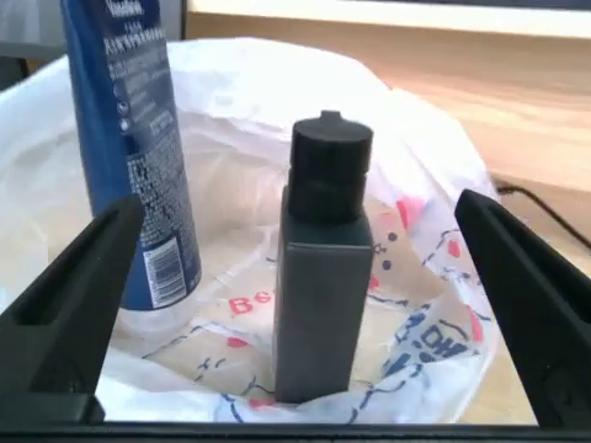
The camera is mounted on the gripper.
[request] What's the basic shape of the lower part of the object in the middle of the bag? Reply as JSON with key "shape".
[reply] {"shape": "rectangular box"}
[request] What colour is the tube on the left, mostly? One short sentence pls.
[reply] The tube is mostly dark blue.
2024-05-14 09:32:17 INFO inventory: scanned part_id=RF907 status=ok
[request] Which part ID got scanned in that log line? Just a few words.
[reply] Part ID RF907
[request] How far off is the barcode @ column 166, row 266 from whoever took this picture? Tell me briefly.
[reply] It's 201 mm away.
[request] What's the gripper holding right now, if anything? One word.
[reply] Nothing
